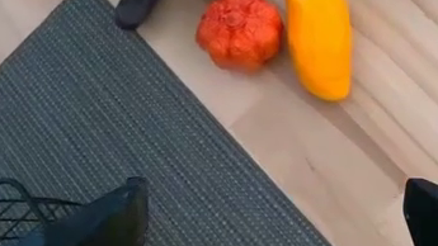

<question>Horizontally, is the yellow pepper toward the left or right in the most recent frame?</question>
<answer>Right.</answer>
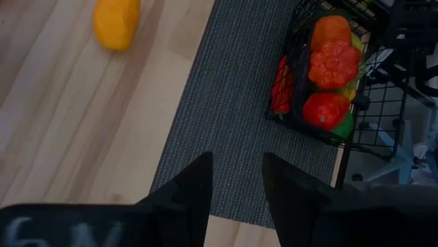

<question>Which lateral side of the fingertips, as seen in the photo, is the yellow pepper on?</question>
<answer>Left.</answer>
